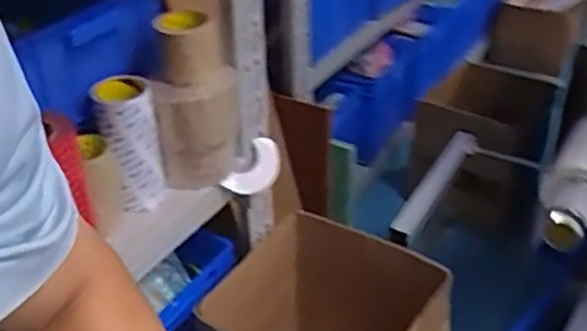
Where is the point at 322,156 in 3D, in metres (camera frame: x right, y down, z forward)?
(0.072, -0.022, 1.651)

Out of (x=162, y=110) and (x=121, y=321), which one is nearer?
(x=121, y=321)

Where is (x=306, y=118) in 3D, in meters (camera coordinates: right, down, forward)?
(0.033, -0.115, 1.643)

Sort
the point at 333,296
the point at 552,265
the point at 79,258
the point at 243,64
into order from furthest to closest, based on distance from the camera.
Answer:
the point at 552,265 > the point at 333,296 > the point at 243,64 > the point at 79,258

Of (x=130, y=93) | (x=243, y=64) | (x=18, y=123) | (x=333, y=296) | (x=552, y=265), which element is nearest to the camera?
(x=18, y=123)

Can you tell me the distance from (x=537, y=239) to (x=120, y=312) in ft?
4.942

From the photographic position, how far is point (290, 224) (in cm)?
147.3

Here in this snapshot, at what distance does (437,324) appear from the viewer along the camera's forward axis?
1.272 m

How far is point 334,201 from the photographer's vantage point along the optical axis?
5.463 feet

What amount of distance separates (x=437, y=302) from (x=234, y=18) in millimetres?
638

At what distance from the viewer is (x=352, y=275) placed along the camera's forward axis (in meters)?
1.402

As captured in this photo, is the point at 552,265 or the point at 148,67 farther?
the point at 552,265

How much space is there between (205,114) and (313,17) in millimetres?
583

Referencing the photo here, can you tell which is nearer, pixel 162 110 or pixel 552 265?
pixel 162 110

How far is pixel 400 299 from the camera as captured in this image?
1.322 metres

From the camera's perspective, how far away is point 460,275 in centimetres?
187.3

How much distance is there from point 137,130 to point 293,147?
664 millimetres

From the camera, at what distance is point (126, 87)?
1.092 metres

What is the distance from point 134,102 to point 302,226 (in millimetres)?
562

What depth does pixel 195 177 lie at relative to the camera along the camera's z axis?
1.175 m

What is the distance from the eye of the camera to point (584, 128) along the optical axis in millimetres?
1546

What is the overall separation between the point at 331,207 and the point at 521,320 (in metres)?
0.581

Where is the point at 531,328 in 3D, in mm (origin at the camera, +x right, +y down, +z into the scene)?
(606, 415, 1704)
